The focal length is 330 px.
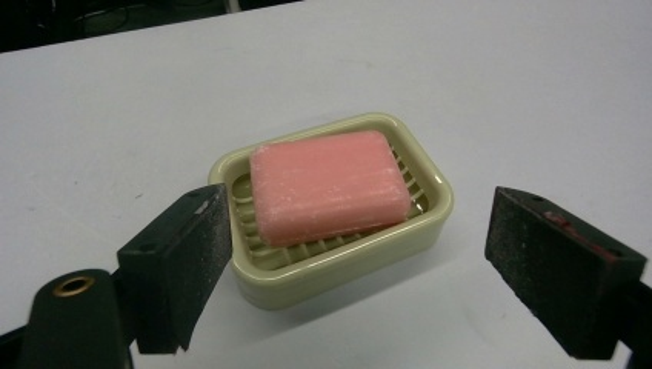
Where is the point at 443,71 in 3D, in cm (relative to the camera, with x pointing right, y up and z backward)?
(10.2, 9.9, -29.0)

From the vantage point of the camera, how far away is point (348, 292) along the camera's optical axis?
0.180 m

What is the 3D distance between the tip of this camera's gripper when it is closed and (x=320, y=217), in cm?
4.6

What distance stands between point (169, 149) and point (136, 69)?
100mm

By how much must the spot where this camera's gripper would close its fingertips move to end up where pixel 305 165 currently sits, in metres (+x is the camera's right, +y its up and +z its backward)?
(-0.020, 0.017, -0.056)

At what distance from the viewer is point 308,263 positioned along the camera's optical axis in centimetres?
15.6

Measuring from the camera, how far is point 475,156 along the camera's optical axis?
0.237m

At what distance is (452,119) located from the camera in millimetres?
257

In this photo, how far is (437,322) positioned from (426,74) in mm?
204

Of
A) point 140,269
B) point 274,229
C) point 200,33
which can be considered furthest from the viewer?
point 200,33

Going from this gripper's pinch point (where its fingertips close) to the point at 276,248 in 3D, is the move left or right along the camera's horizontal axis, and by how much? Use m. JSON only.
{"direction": "left", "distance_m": 0.035}

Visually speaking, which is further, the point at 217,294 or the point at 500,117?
the point at 500,117

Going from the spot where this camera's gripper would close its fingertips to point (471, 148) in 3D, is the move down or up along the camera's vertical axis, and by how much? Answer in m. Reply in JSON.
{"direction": "up", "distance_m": 0.034}

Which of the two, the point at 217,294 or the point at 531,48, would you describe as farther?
the point at 531,48

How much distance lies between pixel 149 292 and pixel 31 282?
17.0 cm

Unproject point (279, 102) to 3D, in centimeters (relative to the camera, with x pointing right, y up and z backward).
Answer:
(-3.7, 6.5, -26.1)

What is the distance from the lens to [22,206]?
0.203 metres

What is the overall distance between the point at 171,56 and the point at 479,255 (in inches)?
11.35

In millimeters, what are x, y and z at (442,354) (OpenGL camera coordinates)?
(57, -84, -164)

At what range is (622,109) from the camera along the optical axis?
0.886 feet

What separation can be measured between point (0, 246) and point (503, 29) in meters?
0.433

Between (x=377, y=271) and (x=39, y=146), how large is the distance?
0.797ft

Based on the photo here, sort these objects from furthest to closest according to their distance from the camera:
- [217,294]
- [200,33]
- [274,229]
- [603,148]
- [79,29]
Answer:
[79,29]
[200,33]
[603,148]
[217,294]
[274,229]

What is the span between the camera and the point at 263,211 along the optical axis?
155mm

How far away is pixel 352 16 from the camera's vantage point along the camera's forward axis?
0.335 metres

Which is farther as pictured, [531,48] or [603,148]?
[531,48]

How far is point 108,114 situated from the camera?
248 mm
